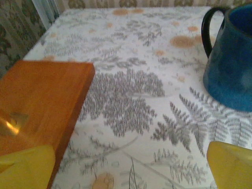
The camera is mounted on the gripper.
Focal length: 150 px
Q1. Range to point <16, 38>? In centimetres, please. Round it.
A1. Close to 34 centimetres.

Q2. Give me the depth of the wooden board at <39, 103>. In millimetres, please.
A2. About 179 millimetres.

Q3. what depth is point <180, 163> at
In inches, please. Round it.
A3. Around 6 inches.

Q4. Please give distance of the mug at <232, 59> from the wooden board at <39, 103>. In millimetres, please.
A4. About 208 millimetres, straight-line.

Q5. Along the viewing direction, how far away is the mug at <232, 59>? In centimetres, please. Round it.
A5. 14 centimetres or so.

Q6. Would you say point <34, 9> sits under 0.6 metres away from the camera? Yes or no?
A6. Yes.

